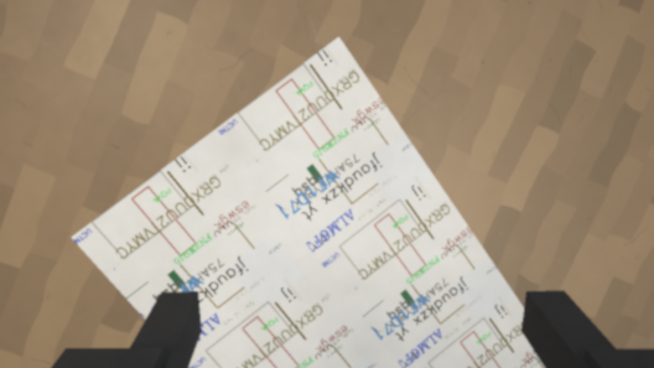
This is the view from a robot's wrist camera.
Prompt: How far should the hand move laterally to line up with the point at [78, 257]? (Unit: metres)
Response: 0.159 left

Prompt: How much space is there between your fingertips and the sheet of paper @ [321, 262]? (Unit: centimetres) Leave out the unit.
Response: 21.6

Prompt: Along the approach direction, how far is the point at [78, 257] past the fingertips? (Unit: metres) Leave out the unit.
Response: 0.169

